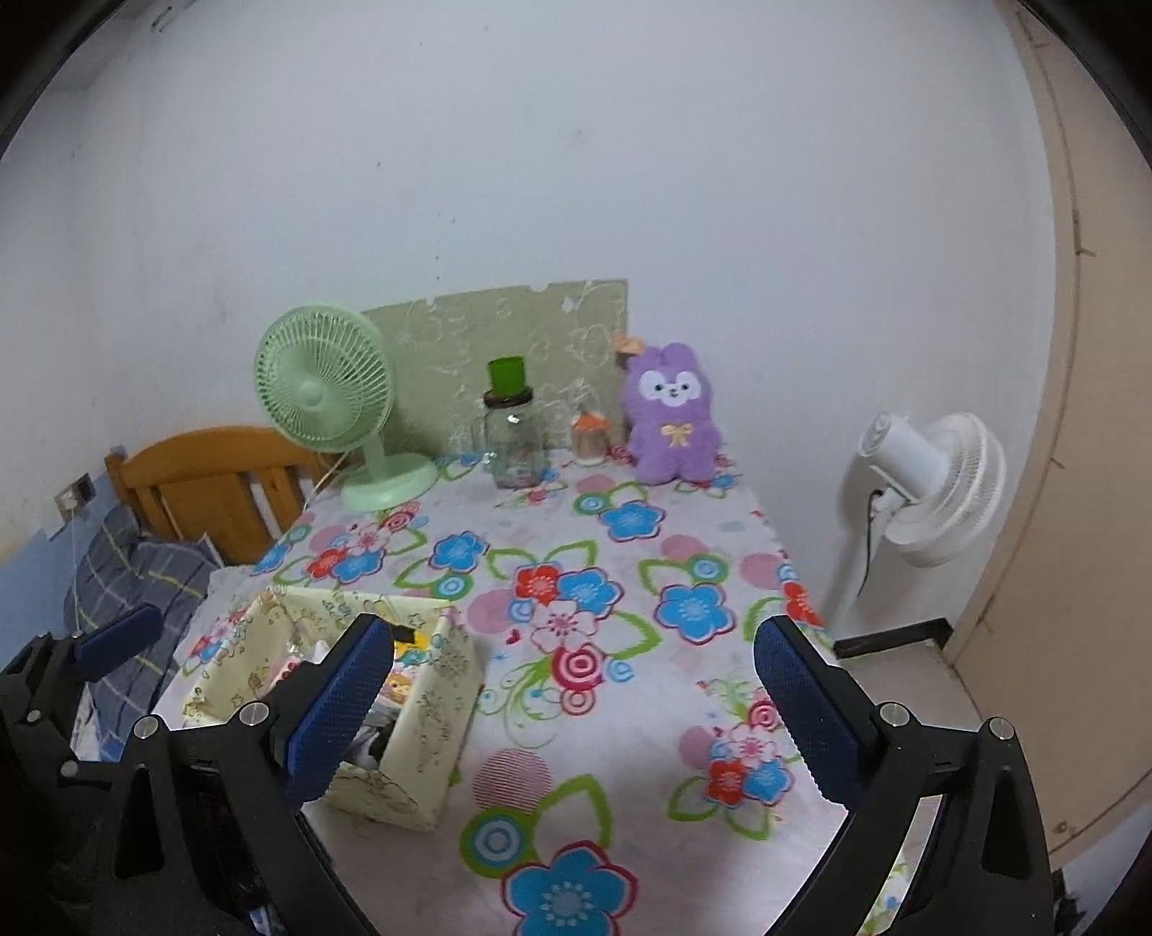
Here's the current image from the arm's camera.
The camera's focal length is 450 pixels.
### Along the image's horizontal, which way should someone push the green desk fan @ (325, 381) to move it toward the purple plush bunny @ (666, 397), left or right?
right

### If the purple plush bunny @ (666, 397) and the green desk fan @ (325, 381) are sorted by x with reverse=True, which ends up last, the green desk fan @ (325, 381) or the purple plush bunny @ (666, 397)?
the green desk fan

